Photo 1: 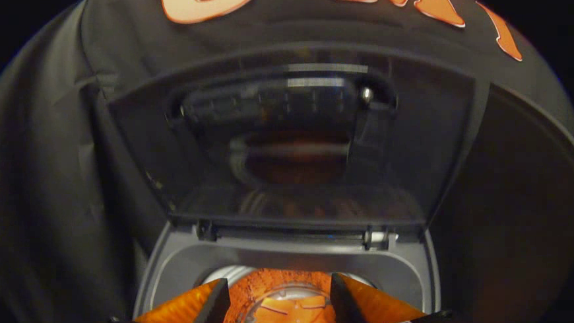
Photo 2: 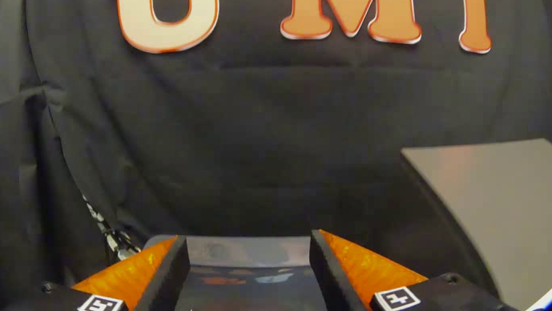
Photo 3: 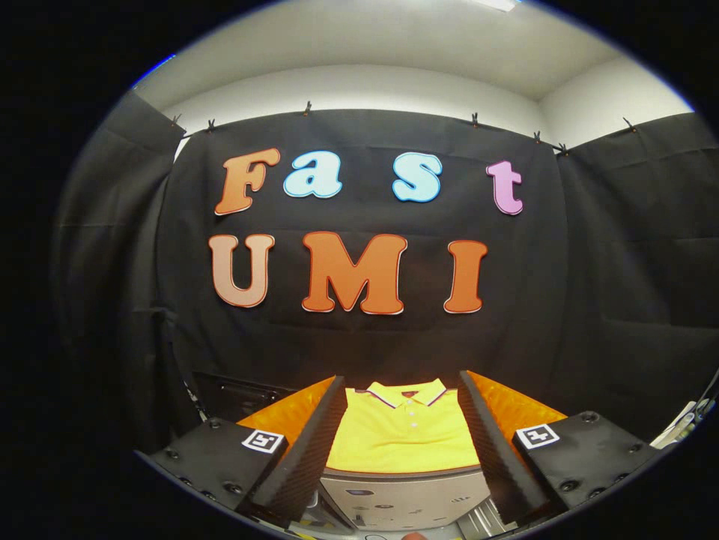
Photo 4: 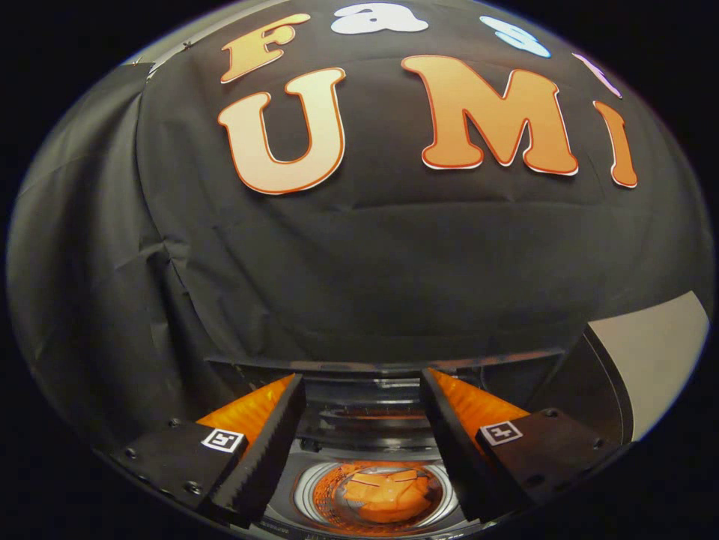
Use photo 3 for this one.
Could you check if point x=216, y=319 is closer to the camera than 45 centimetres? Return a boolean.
false

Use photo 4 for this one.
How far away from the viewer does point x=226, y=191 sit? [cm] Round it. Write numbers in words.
fifty-four centimetres

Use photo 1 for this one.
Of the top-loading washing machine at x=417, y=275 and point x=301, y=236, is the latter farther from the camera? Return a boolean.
true

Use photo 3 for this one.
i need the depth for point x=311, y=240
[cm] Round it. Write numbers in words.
eighty-nine centimetres

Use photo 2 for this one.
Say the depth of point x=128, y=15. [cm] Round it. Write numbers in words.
fifty-one centimetres

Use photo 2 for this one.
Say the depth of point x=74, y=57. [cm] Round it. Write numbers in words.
fifty-five centimetres

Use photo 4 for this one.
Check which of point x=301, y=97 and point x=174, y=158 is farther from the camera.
point x=174, y=158

